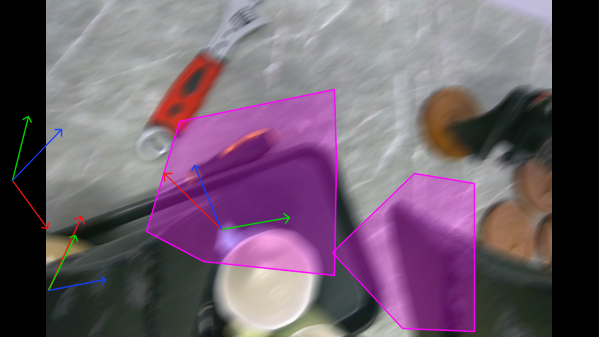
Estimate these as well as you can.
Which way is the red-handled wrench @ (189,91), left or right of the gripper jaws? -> Left.
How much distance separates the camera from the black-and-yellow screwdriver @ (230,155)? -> 338 millimetres.
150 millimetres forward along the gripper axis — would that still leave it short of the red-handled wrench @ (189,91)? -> Yes.
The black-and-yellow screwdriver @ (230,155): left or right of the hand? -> Left.
